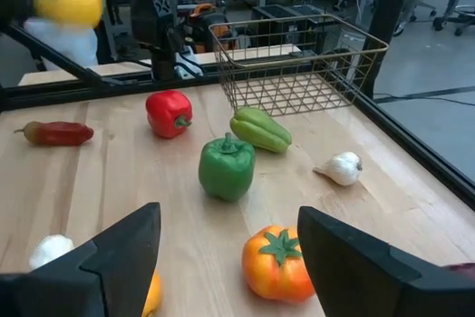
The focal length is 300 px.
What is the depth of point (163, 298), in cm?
31.6
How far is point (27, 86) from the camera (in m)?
0.652
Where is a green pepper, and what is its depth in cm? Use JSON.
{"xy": [227, 153], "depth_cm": 37.9}
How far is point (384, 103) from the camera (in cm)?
223.1
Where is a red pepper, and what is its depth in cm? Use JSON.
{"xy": [169, 110], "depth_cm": 49.2}
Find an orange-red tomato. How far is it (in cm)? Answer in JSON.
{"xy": [276, 276], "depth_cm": 27.6}
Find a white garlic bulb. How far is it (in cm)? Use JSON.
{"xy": [343, 167], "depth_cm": 40.8}
